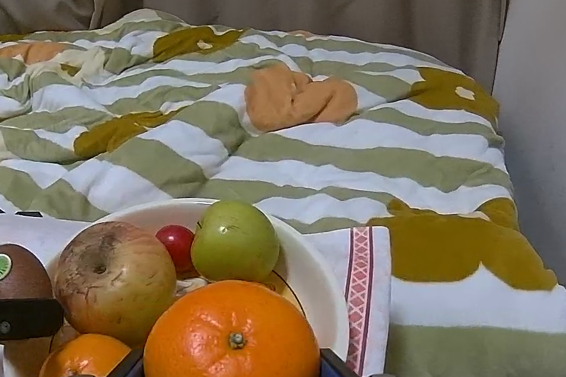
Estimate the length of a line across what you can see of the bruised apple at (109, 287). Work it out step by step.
Actual span ≈ 6.8 cm
Endpoints: (78, 331), (148, 233)
Span in the image = sqrt((148 - 78)^2 + (331 - 233)^2) = 120 px
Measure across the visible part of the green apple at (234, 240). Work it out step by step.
Actual span ≈ 5.2 cm
Endpoints: (194, 240), (279, 242)
Span in the image = sqrt((279 - 194)^2 + (242 - 240)^2) = 85 px
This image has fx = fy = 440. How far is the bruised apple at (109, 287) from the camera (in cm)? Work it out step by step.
Distance from the camera = focal length * actual span / span in the image = 440 * 6.8 / 120 = 24.9 cm
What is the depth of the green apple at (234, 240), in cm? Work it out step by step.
Distance from the camera = focal length * actual span / span in the image = 440 * 5.2 / 85 = 26.9 cm
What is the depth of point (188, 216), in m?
0.314
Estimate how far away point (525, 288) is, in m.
0.374
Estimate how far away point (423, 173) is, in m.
0.653
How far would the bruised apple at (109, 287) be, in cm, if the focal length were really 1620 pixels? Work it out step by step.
Distance from the camera = focal length * actual span / span in the image = 1620 * 6.8 / 120 = 91.8 cm
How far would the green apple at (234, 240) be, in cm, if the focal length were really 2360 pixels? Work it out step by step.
Distance from the camera = focal length * actual span / span in the image = 2360 * 5.2 / 85 = 144.4 cm
